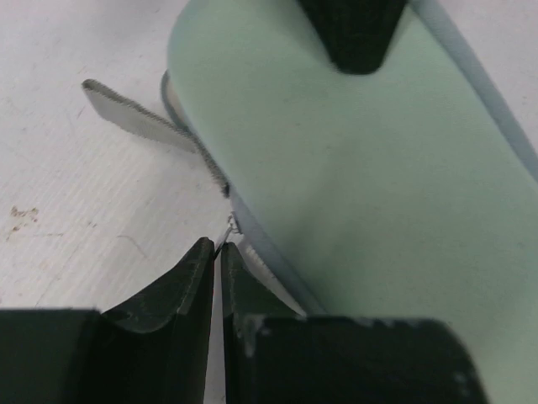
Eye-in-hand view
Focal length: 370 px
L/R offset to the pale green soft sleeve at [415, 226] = right 3.1 in
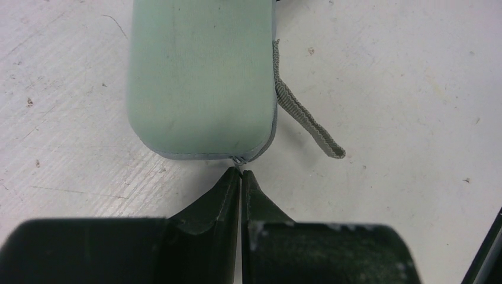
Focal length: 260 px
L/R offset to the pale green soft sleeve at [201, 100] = left 0.6 in
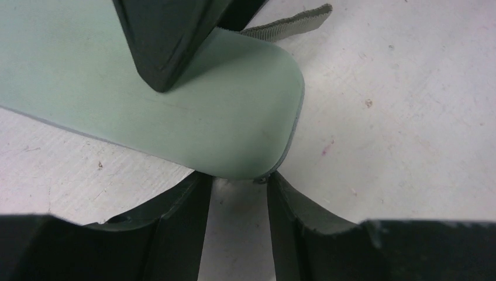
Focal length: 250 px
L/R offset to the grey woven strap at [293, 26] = right 1.4 in
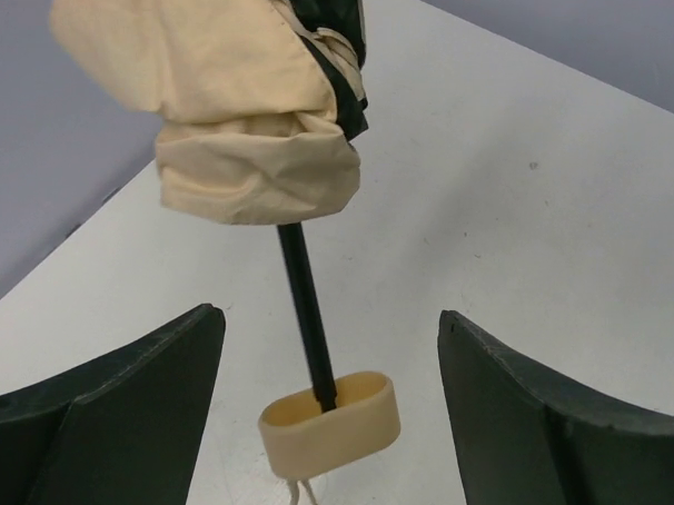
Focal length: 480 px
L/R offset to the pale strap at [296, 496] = left 1.5 in
